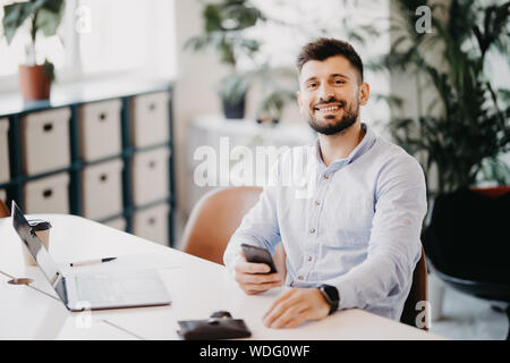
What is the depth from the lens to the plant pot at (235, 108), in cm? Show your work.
Edges: (242, 95), (242, 119)
Real span across the line of sight ≈ 13.7 cm
Apparent span = 119 - 95 = 24 px
Focal length ≈ 710 px
Depth = focal length × real span / apparent span = 710 × 13.7 / 24 = 405.3 cm
